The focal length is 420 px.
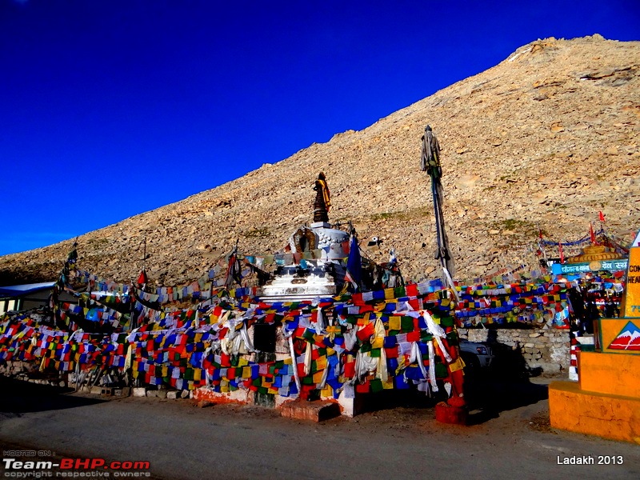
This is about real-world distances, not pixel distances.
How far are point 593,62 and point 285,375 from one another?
75073 mm

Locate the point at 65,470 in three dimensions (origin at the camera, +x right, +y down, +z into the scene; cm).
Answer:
(-277, 250, 454)

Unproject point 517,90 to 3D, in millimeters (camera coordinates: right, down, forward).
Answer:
(28905, -21869, 61312)

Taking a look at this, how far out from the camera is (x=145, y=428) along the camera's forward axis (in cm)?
609

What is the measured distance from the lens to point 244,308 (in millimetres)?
8211

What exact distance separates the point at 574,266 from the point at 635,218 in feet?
53.6

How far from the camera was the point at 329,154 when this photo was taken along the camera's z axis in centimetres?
6475

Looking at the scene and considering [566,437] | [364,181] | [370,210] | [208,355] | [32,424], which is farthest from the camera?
[364,181]

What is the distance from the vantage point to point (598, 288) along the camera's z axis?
1188 cm

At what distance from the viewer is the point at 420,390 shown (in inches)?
242

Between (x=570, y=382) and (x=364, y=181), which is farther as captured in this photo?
(x=364, y=181)

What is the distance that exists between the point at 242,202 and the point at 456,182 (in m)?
25.0

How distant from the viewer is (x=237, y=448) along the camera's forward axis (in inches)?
202

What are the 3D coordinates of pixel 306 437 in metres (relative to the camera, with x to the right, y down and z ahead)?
(-0.17, 2.59, 5.49)

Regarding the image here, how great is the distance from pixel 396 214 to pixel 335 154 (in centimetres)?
2837

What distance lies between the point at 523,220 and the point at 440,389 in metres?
26.7

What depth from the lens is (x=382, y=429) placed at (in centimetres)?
584

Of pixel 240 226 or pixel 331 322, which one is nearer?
pixel 331 322

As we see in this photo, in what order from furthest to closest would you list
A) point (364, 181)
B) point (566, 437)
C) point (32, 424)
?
point (364, 181) > point (32, 424) > point (566, 437)

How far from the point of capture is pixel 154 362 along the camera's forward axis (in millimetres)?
8281

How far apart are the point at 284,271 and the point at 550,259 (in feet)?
51.8

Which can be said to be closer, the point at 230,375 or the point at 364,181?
the point at 230,375

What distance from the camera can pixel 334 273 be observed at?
9.44 meters
